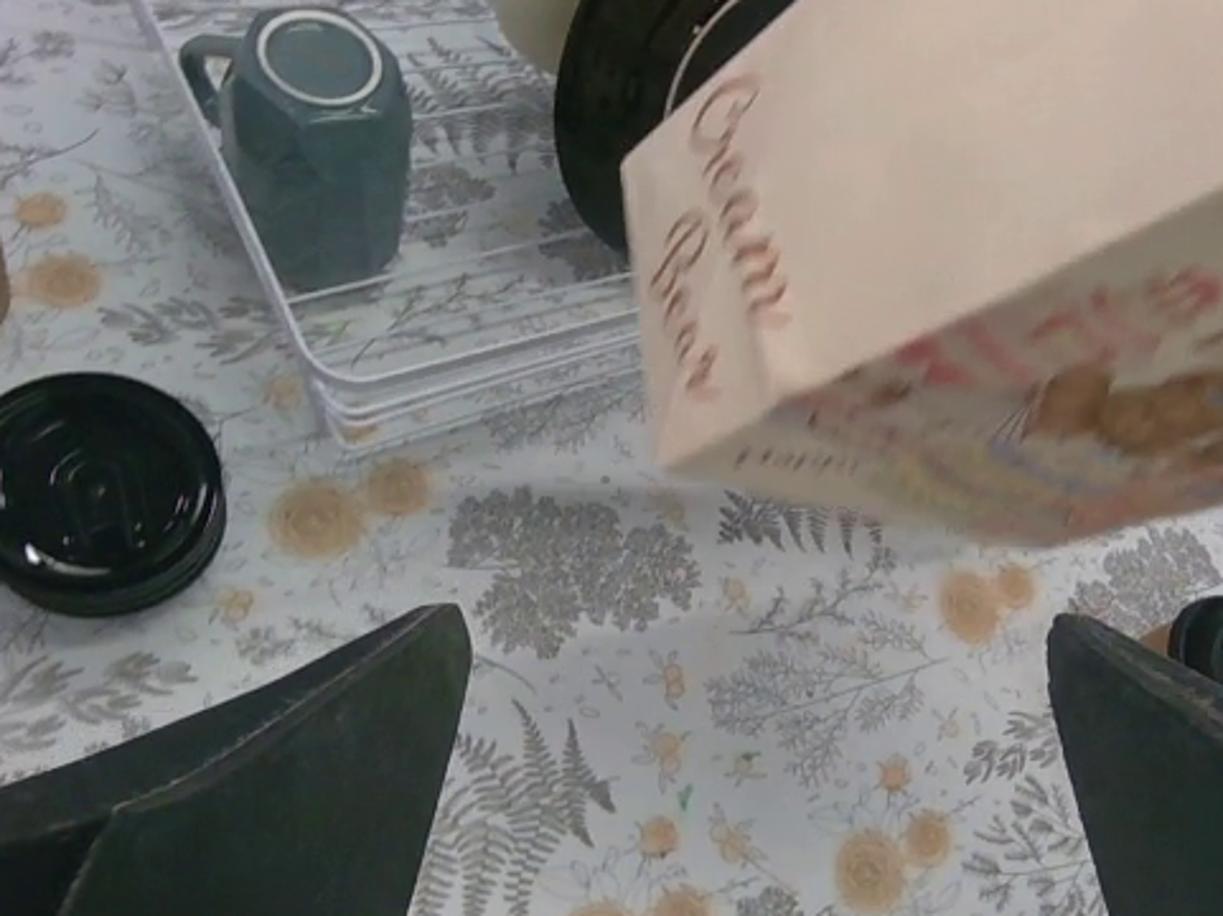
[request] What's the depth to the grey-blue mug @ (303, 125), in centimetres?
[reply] 39.9 cm
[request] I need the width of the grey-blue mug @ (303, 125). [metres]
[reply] 0.084 m
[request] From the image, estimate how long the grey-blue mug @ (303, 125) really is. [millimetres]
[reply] 128 mm
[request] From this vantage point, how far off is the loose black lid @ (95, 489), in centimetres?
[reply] 39.0 cm
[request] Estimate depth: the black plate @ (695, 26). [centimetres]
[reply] 45.9 cm
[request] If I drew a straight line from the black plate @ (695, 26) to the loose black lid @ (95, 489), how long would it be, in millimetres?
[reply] 325 mm
